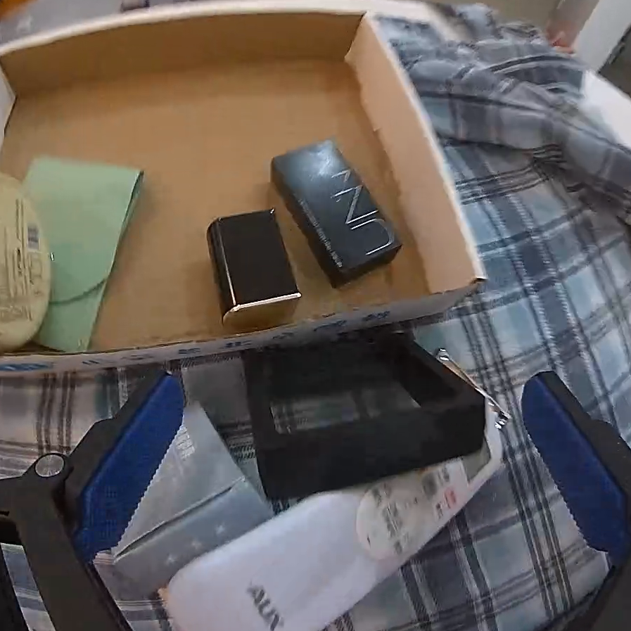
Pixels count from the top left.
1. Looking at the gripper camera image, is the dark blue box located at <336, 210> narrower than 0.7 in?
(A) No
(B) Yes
(A)
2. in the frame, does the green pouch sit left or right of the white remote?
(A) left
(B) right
(A)
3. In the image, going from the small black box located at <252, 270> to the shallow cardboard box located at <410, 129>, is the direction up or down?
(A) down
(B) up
(B)
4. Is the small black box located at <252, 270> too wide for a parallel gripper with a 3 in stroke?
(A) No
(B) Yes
(A)
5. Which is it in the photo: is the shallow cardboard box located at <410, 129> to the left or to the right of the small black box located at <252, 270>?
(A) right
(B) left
(A)
